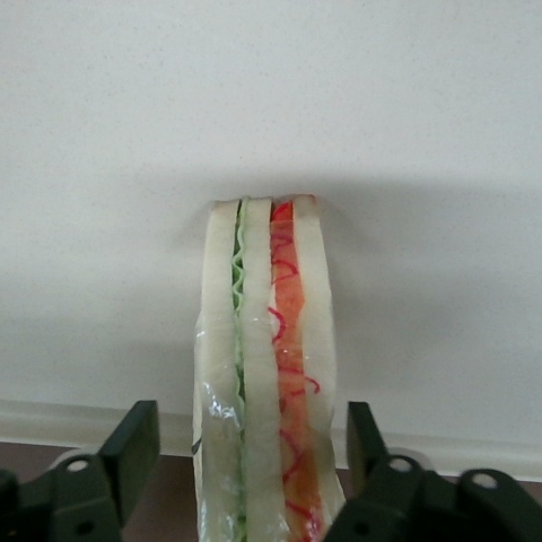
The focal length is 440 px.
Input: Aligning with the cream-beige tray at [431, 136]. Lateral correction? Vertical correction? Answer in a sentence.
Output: Getting the TCP in line with the cream-beige tray at [431, 136] takes 3.0 inches right and 4.3 inches up.
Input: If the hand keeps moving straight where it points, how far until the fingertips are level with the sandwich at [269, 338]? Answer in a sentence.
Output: Along the tool axis, the sandwich at [269, 338] sits beyond the tool tip by 0.3 inches.
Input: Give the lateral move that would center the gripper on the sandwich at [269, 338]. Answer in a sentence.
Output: Measured sideways from the fingers, the position of the sandwich at [269, 338] is 0.2 inches right.
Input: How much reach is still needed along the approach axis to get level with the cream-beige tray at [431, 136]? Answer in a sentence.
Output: The forward offset of the cream-beige tray at [431, 136] from the gripper's fingertips along the approach axis is 1.8 inches.
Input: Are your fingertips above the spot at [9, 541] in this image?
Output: Yes.
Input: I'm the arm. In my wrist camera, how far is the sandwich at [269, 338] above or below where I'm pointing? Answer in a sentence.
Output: From the hand camera's perspective, the sandwich at [269, 338] is offset from the gripper centerline by 1.1 inches up.
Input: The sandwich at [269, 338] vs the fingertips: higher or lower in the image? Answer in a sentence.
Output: In the image, the sandwich at [269, 338] appears higher than the fingertips.
